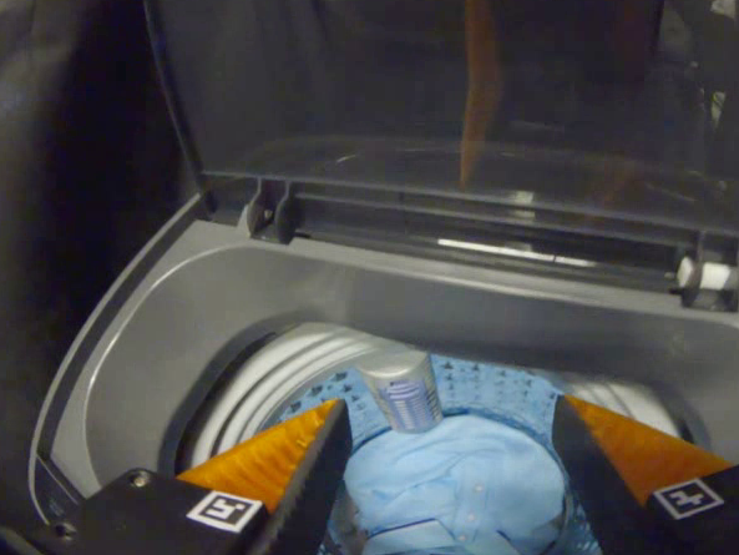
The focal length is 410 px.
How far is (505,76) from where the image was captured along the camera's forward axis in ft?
0.473

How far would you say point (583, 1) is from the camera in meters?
0.102

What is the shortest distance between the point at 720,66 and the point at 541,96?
0.081 metres

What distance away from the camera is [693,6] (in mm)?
79

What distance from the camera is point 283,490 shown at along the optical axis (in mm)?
93

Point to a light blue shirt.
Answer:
[456, 506]

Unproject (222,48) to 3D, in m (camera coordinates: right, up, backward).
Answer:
(-0.093, 0.144, -0.189)

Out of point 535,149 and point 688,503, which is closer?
point 688,503

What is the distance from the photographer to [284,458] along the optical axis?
4.41 inches

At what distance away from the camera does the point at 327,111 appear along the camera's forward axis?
0.195 meters

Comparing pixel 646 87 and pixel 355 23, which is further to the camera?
pixel 355 23

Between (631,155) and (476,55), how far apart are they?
0.083m

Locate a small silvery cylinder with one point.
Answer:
[405, 389]

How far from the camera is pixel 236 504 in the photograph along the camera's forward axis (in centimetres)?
7.8

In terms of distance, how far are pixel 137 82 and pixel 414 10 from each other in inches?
9.89

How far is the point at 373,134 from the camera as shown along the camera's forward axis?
193 millimetres

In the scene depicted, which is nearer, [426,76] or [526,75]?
[526,75]

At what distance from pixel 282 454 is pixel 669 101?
0.669 feet

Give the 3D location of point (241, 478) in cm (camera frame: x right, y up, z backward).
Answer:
(-3.9, -6.3, -9.7)
